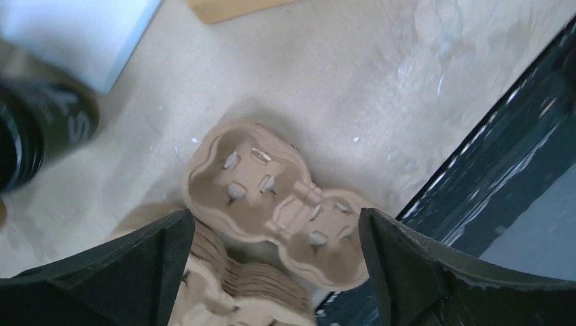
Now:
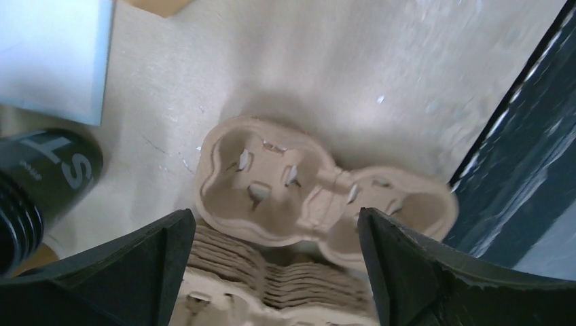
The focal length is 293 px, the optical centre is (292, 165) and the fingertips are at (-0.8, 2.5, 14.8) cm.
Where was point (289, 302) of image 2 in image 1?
[244, 292]
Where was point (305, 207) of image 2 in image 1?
[277, 211]
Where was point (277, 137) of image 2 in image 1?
[271, 145]
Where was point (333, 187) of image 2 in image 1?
[305, 199]
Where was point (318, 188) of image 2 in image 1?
[292, 197]
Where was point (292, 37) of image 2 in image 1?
[300, 71]
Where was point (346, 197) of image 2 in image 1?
[311, 213]
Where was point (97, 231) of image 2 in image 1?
[62, 195]
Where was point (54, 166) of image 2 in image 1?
[62, 116]
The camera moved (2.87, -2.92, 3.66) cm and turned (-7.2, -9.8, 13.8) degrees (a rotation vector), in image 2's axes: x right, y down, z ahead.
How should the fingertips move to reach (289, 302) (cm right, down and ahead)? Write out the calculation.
In image 1: (244, 292)
Lens distortion: small
Corrected for the turn = (244, 292) rotated by (7.2, 9.8, -13.8) degrees = (321, 252)
Parallax in y = 252 - 302 = -50 px
Pixels from centre = 252 - 165 = 87 px
Depth = (focal length * move down - pixels from centre * move ahead) / parallax = (293 * (-2.92) - 87 * 3.66) / (-50) = (-855.56 - 318.42) / (-50) = -1173.98 / (-50) = 23.5 cm
Right of the camera = (x - centre x) * depth / focal length = (289 - 292) * 23.5 / 293 = -0.2 cm
Down from the camera = (y - centre y) * depth / focal length = (302 - 165) * 23.5 / 293 = 11.0 cm
From the fingertips = (right, down, depth) - fingertips = (-0.2, 11.0, 23.5) - (-0.8, 2.5, 14.8) = (0.6, 8.5, 8.7) cm
Between the fingers? no
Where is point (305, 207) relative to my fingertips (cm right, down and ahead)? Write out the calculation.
In image 1: (277, 211)
Lens distortion: small
Corrected for the turn = (277, 211) rotated by (7.2, 9.8, -13.8) degrees = (334, 171)
Parallax in y = 171 - 207 = -36 px
Pixels from centre = 171 - 165 = 6 px
Depth = (focal length * move down - pixels from centre * move ahead) / parallax = (293 * (-2.92) - 6 * 3.66) / (-36) = (-855.56 - 21.96) / (-36) = -877.52 / (-36) = 24.4 cm
Right of the camera = (x - centre x) * depth / focal length = (305 - 292) * 24.4 / 293 = 1.1 cm
Down from the camera = (y - centre y) * depth / focal length = (207 - 165) * 24.4 / 293 = 3.5 cm
From the fingertips = (right, down, depth) - fingertips = (1.1, 3.5, 24.4) - (-0.8, 2.5, 14.8) = (1.9, 1.0, 9.6) cm
Between the fingers? no
